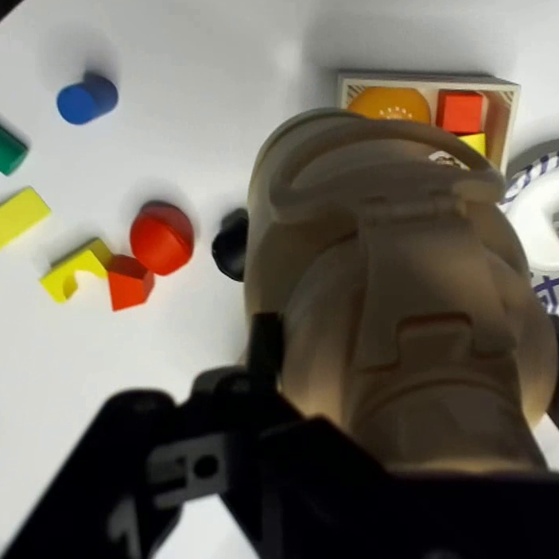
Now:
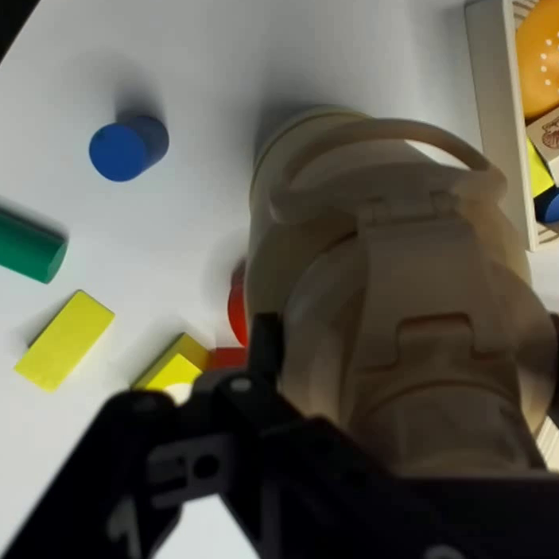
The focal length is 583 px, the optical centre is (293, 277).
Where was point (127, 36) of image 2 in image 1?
[105, 22]
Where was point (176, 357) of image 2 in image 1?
[88, 252]
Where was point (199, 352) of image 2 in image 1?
[106, 254]
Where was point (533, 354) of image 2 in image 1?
on the gripper
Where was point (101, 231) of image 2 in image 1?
[55, 150]
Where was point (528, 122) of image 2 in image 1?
hidden
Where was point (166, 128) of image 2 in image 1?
[119, 92]
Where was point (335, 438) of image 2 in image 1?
on the gripper
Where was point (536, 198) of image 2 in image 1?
hidden
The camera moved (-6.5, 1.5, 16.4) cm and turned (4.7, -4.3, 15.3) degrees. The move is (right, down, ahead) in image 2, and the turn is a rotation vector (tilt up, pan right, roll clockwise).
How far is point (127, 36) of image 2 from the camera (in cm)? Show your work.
In image 1: (105, 22)
Lens distortion: small
Corrected for the turn = (105, 22) rotated by (-4.7, 4.3, -15.3) degrees = (105, 131)
Shift in y = 131 - 36 = 95 px
Pixels from centre = 131 - 277 = -146 px
Depth = (focal length * move down - pixels from centre * move ahead) / shift = (583 * 1.5 - (-146) * 16.4) / 95 = (874.5 - (-2394.4)) / 95 = 3268.9 / 95 = 34.4 cm
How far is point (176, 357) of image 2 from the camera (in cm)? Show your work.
In image 1: (88, 252)
Lens distortion: small
Corrected for the turn = (88, 252) rotated by (-4.7, 4.3, -15.3) degrees = (142, 348)
Shift in x = 142 - 176 = -34 px
Pixels from centre = 142 - 293 = -151 px
Depth = (focal length * move right - pixels from centre * move ahead) / shift = (583 * (-6.5) - (-151) * 16.4) / (-34) = (-3789.5 - (-2476.4)) / (-34) = -1313.1 / (-34) = 38.6 cm
